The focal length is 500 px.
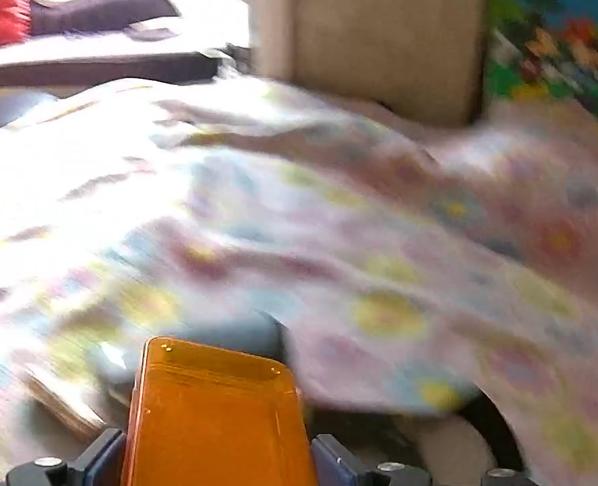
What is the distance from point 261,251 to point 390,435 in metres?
0.214

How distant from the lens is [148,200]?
0.515 metres

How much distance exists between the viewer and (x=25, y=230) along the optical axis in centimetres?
49.7

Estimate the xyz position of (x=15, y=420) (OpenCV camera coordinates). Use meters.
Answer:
(-0.189, 0.116, 0.283)

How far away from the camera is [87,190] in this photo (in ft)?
1.845

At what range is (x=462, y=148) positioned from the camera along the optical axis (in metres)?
0.629

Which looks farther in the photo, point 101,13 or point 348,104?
point 101,13

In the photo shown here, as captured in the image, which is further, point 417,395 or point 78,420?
point 417,395

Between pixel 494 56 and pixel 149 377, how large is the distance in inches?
31.58

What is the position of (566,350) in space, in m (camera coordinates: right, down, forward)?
(0.223, 0.079, 0.366)

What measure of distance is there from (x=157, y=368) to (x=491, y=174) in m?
0.508

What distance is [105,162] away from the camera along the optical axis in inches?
24.59

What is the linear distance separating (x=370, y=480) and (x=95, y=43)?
5.941ft

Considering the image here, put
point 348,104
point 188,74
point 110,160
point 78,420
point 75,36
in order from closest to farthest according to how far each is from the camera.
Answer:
point 78,420
point 110,160
point 348,104
point 188,74
point 75,36

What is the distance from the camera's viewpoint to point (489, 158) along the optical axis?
572 millimetres

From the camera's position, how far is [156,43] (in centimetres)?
146.4

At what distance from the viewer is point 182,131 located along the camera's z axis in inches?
27.72

